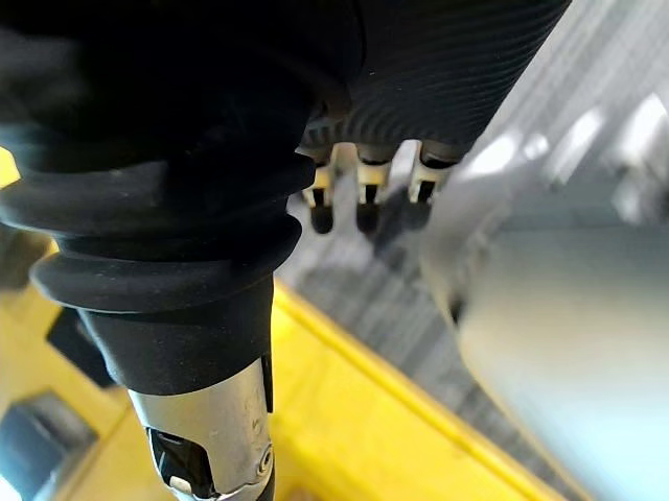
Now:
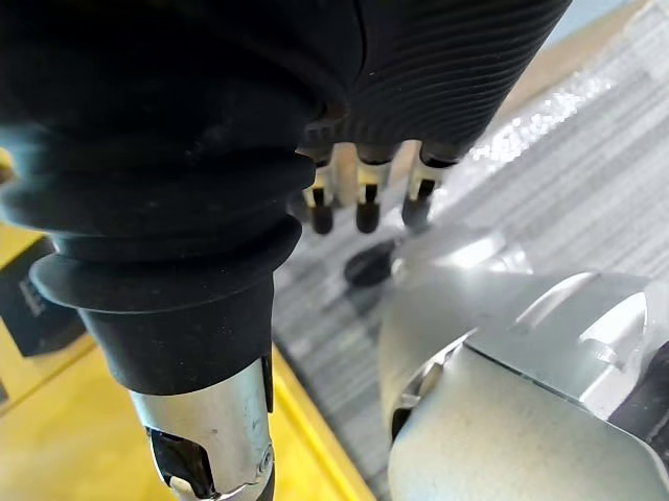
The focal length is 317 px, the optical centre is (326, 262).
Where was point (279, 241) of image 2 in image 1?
on the gripper
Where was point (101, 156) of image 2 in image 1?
on the gripper
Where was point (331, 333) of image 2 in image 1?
[372, 297]
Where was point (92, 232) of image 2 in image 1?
on the gripper
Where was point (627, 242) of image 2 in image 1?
[637, 110]
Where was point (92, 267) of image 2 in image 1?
on the gripper
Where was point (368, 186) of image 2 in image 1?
on the gripper
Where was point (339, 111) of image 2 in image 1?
on the gripper
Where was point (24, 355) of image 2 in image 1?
[101, 391]
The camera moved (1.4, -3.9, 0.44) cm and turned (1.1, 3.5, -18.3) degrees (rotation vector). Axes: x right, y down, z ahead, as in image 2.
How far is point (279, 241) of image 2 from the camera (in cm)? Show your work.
Match in image 1: it moves with the camera, so can't triangulate
Depth by eye ~ 6.4 cm
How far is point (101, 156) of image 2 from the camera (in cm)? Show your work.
Match in image 1: it moves with the camera, so can't triangulate
Depth by eye ~ 4.6 cm
